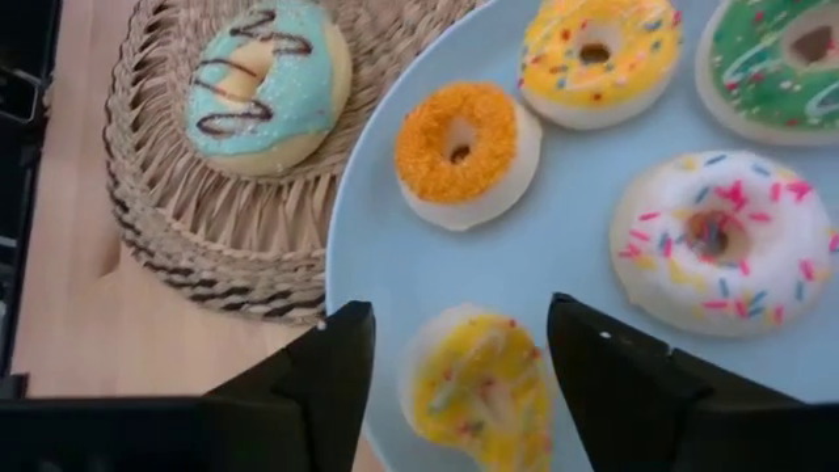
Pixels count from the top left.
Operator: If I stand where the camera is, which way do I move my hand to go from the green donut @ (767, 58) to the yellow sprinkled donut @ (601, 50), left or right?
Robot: left
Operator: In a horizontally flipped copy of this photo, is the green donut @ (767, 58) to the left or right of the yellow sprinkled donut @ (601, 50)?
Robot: left
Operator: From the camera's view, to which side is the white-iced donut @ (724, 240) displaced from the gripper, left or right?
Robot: right
